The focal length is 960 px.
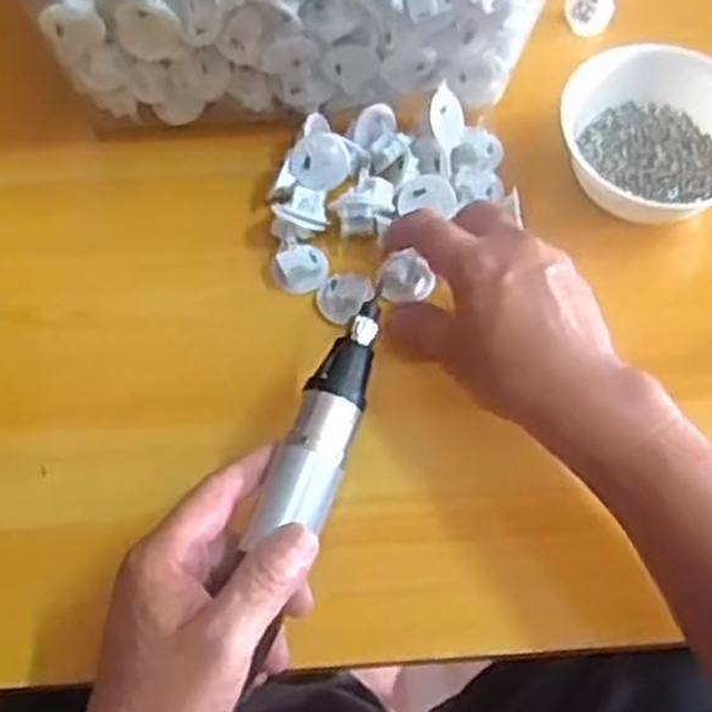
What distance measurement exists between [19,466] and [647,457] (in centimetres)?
31.2

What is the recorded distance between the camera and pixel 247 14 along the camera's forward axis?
1.706ft

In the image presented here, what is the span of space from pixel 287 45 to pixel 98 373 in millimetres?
211

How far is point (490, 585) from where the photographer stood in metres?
0.47

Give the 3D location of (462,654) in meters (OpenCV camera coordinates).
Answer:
(0.052, 0.145, 0.459)

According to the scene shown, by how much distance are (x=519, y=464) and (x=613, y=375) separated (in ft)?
0.31

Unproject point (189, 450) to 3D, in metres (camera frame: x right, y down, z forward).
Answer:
(-0.088, 0.051, 0.508)

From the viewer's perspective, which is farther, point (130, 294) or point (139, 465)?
point (130, 294)

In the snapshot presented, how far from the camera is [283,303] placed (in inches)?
21.49

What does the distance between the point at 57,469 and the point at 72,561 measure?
5.0cm

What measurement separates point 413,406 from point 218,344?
11.5 cm

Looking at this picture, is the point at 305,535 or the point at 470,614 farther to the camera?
the point at 470,614

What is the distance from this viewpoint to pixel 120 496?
49.5 centimetres

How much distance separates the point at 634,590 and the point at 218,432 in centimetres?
22.9

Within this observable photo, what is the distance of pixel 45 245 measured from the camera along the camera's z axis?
0.57m

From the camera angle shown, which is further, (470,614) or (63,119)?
(63,119)

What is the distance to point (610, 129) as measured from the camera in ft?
1.92

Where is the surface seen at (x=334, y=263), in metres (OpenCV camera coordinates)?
(-0.013, -0.053, 0.557)

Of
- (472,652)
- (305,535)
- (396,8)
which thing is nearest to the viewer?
(305,535)

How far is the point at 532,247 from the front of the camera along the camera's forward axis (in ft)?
1.54

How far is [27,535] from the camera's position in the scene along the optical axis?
1.579ft

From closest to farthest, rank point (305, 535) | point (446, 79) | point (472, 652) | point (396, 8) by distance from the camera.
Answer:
point (305, 535), point (472, 652), point (396, 8), point (446, 79)

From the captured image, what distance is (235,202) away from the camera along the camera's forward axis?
58.3 cm
